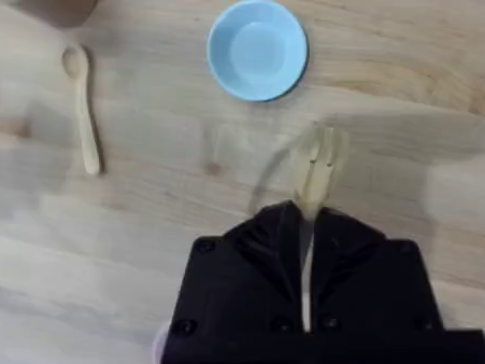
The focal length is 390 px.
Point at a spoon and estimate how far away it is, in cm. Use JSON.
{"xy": [75, 58], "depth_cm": 33.0}
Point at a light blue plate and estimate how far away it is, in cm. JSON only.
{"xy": [257, 50], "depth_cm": 31.5}
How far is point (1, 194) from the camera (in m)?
0.34
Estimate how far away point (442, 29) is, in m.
0.31
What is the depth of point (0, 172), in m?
0.34
